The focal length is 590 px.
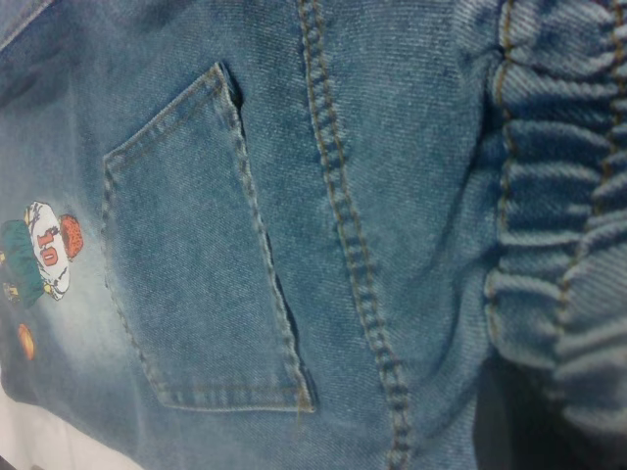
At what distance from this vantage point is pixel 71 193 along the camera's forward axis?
0.313 meters

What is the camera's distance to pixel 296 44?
0.171 meters

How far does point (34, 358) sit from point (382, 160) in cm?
36.2

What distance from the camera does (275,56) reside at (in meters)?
0.178

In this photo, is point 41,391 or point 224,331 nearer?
point 224,331

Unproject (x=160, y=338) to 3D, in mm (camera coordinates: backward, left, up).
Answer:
(-270, 67, -44)

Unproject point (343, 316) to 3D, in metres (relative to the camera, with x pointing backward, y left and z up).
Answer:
(-0.176, -0.010, -0.023)

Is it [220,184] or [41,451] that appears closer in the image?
[220,184]

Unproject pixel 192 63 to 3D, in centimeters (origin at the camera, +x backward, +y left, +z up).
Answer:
(-21.0, 4.0, 6.2)

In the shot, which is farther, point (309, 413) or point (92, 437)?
point (92, 437)

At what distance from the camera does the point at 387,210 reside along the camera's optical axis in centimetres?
15.4

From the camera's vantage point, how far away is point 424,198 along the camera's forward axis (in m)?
0.144

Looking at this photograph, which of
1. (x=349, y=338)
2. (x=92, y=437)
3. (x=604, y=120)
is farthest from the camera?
(x=92, y=437)

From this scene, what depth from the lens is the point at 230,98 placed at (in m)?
0.196

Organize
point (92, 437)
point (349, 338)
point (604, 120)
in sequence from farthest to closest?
1. point (92, 437)
2. point (349, 338)
3. point (604, 120)

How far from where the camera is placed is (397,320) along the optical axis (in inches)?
6.35

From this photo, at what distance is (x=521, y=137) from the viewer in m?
0.126

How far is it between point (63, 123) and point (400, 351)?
22.0 cm

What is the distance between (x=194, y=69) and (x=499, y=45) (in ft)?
0.388

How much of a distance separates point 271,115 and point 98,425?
25.6 centimetres

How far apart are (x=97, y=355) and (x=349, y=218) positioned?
224mm

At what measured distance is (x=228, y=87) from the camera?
0.196 metres

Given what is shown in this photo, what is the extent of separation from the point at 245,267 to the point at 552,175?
115 mm
